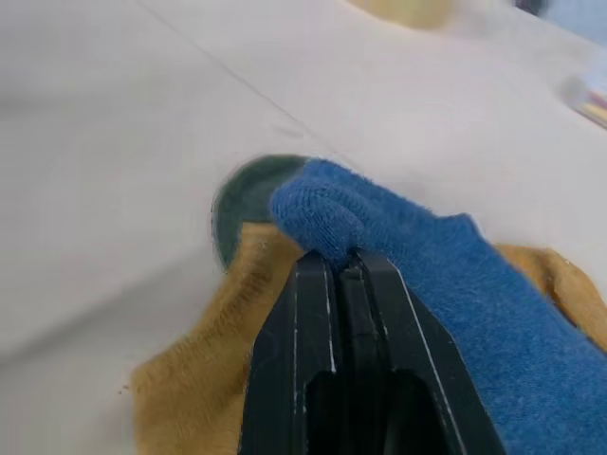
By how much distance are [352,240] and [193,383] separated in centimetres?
5.8

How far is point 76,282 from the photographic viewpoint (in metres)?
0.133

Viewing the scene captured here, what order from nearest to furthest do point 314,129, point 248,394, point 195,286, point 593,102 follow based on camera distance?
point 248,394 < point 195,286 < point 314,129 < point 593,102

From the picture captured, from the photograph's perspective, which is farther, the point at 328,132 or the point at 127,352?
the point at 328,132

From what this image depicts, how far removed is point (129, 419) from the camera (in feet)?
0.333

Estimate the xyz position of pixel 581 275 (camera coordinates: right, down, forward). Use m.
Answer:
(0.119, 0.020, 0.155)

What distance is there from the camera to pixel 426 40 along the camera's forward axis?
347 mm

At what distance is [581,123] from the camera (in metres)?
0.289

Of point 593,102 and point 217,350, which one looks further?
point 593,102

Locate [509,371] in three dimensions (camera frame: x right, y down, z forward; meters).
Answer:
(0.061, 0.042, 0.107)

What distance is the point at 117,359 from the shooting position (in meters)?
0.116

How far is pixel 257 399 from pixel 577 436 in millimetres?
100

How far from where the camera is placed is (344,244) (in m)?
0.091

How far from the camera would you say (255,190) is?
7.03 inches

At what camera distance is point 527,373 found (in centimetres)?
10.8

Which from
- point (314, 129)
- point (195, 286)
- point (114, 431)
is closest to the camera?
point (114, 431)

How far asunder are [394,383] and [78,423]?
0.309 ft

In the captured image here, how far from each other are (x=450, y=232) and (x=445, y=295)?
0.024 metres

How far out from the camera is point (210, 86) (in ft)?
0.767

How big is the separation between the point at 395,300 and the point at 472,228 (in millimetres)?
79

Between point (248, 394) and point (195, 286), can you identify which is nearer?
point (248, 394)

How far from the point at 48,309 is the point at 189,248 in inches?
2.03

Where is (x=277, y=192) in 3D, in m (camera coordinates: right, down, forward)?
(-0.006, -0.009, 0.099)
